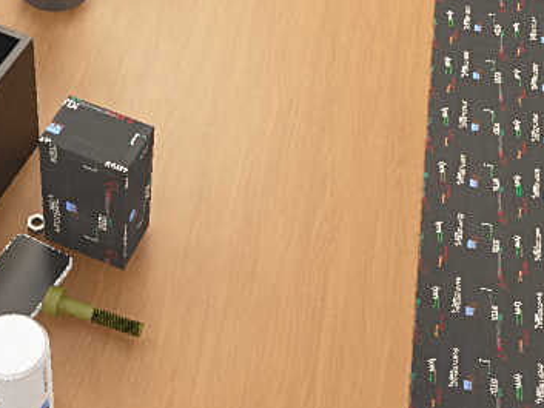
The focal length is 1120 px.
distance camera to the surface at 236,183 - 1263 millimetres
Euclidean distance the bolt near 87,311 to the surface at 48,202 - 118 millimetres
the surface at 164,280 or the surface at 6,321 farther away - The surface at 164,280
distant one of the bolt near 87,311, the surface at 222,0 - The surface at 222,0
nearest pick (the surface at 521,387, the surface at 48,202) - The surface at 48,202
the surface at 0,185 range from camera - 1199 millimetres
